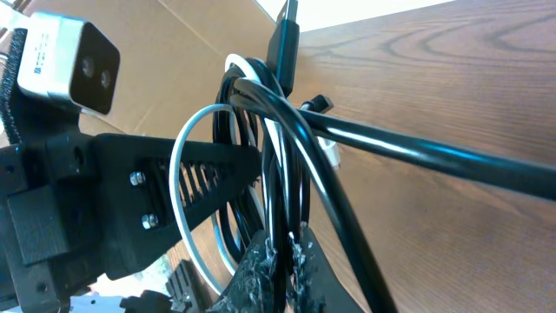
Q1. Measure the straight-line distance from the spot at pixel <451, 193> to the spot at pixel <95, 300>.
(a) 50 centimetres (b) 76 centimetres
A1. a

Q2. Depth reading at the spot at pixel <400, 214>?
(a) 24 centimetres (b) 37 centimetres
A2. b

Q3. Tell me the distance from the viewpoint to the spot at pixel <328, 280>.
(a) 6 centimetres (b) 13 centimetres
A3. a

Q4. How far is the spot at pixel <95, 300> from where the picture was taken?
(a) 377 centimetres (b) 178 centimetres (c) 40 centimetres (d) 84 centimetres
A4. c

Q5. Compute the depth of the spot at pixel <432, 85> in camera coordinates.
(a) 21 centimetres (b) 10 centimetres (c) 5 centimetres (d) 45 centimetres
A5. d

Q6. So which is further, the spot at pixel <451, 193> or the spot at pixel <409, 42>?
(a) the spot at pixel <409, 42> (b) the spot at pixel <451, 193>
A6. a

